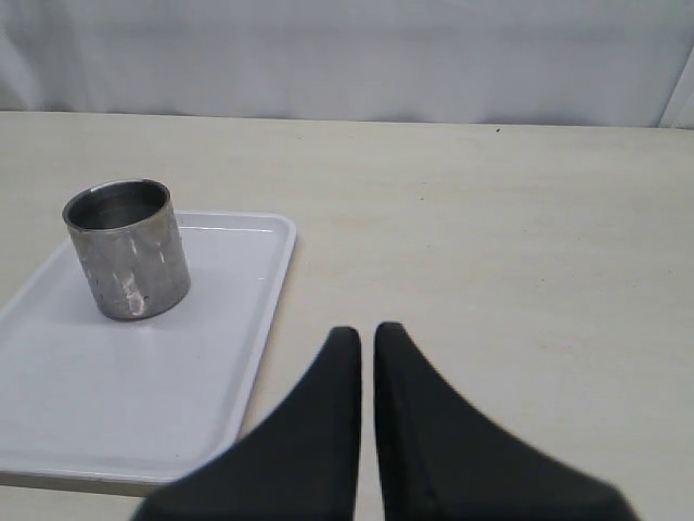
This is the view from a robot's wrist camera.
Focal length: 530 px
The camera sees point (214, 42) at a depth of 690 mm.
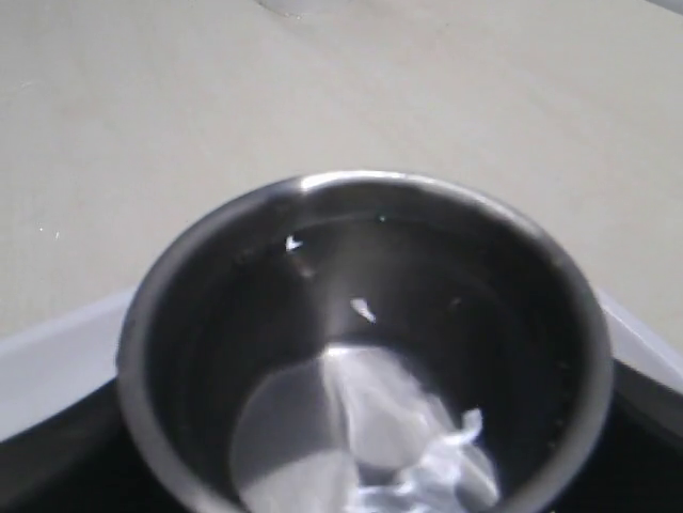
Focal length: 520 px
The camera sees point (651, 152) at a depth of 265 mm.
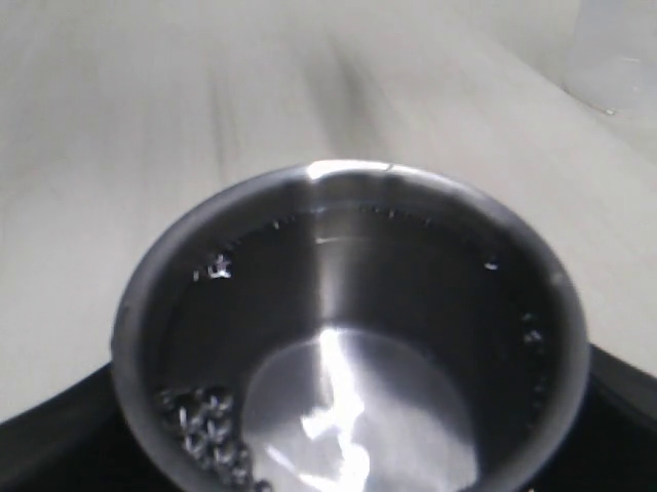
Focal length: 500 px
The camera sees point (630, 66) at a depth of 261 mm.
